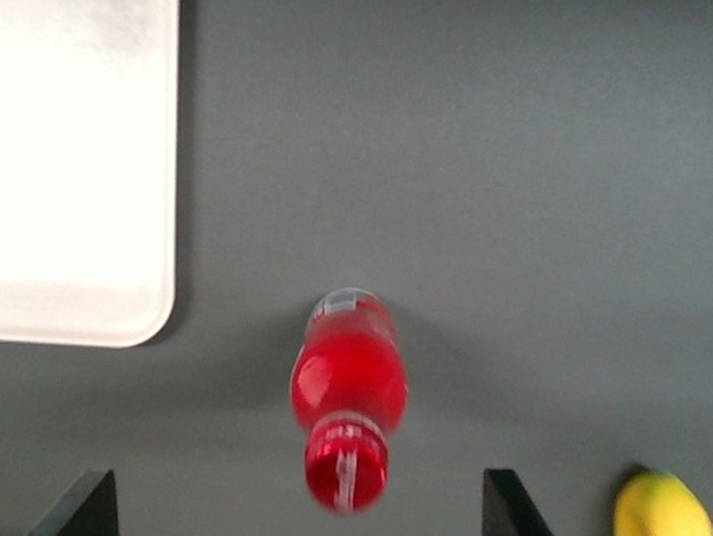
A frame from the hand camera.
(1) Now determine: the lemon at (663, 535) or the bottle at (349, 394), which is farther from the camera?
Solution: the lemon
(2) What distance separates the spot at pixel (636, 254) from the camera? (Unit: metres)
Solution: around 0.380 m
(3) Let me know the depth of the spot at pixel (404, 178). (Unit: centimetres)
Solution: around 36.9 cm
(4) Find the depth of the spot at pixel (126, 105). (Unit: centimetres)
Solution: around 35.6 cm
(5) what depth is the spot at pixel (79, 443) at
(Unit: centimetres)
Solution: around 38.8 cm
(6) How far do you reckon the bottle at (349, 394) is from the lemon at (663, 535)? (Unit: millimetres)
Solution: around 241 mm
